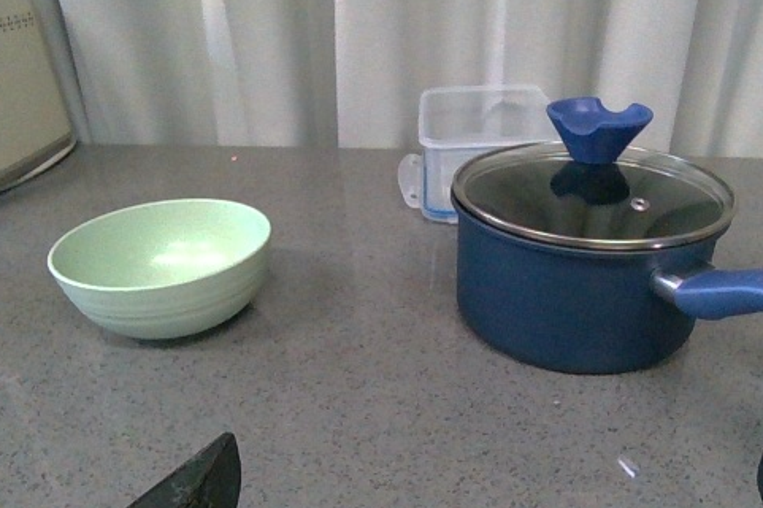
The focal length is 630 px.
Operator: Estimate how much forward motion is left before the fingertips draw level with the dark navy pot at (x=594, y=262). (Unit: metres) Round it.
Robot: The dark navy pot at (x=594, y=262) is 0.23 m ahead.
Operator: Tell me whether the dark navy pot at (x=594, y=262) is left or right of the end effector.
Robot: That's right.
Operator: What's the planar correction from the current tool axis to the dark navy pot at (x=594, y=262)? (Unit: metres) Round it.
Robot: The sideways and vertical offset from the gripper's axis to the dark navy pot at (x=594, y=262) is 0.07 m to the right and 0.08 m down.
